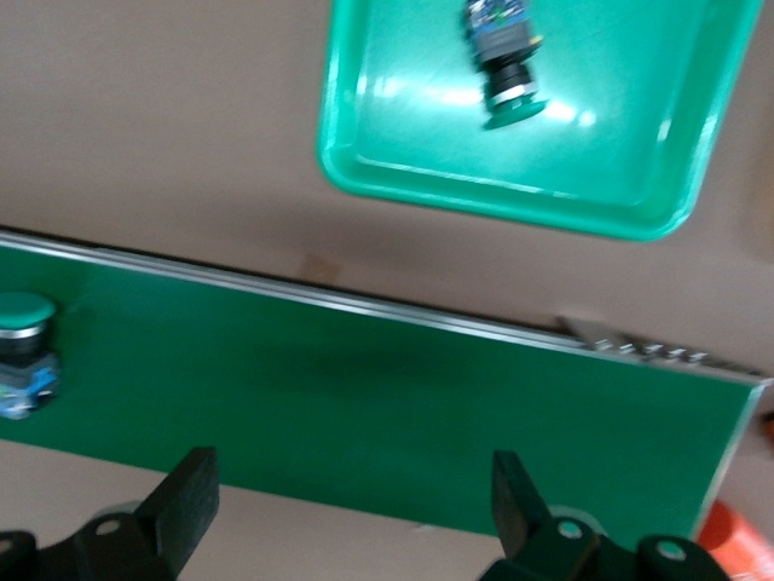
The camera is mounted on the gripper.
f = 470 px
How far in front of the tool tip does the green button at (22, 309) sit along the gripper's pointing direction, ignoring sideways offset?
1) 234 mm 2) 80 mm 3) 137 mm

3)

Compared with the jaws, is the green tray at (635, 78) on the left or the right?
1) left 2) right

2)

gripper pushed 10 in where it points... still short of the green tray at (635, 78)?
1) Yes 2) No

2)

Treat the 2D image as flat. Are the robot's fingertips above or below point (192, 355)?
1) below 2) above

1)

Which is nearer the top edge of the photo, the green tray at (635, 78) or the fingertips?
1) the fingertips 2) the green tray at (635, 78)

2)

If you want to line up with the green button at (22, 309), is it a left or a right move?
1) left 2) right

1)

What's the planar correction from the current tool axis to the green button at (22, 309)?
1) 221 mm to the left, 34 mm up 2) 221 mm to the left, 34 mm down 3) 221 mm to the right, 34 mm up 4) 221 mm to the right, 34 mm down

1)

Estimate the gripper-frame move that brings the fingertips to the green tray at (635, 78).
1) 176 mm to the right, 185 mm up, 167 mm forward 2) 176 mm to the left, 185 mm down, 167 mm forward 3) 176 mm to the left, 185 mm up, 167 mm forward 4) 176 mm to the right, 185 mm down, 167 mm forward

1)

